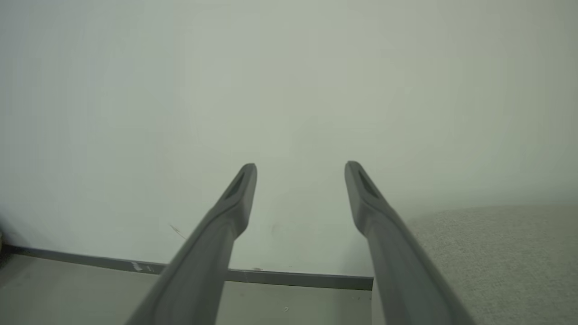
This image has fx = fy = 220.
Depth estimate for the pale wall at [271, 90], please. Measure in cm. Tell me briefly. The camera is separated from the pale wall at [271, 90] by 35.5 centimetres.
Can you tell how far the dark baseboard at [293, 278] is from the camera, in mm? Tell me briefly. The dark baseboard at [293, 278] lies at roughly 565 millimetres from the camera.
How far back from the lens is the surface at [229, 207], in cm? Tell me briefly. The estimated depth of the surface at [229, 207] from the camera is 8.0 centimetres.
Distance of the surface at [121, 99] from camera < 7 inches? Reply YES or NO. NO
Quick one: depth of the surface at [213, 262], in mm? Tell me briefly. The estimated depth of the surface at [213, 262] from the camera is 65 millimetres.
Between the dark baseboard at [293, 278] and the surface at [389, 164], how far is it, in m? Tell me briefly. The Euclidean distance from the surface at [389, 164] to the dark baseboard at [293, 278] measures 0.380 metres.
